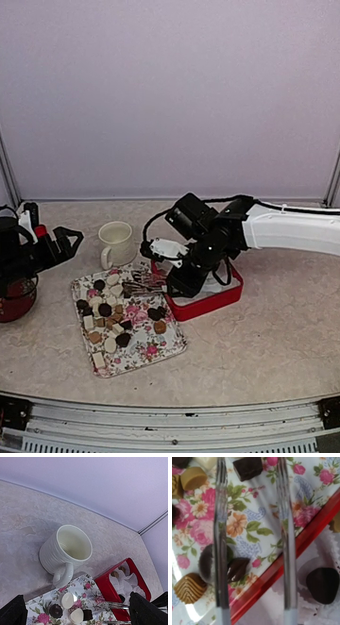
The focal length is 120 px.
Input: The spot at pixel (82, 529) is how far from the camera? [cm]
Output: That's 44.6 centimetres.
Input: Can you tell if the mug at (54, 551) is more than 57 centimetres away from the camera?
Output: No
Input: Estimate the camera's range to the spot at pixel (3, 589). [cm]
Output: Approximately 18.3 centimetres.
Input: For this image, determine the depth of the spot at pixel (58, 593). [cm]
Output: Approximately 24.7 centimetres.
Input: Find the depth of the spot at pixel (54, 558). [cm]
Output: Somewhere near 23.5 centimetres.
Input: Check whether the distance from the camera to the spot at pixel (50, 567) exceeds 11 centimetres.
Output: Yes
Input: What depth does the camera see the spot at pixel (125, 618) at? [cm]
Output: About 26.9 centimetres from the camera.
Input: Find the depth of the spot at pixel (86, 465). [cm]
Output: Maybe 39.8 centimetres.
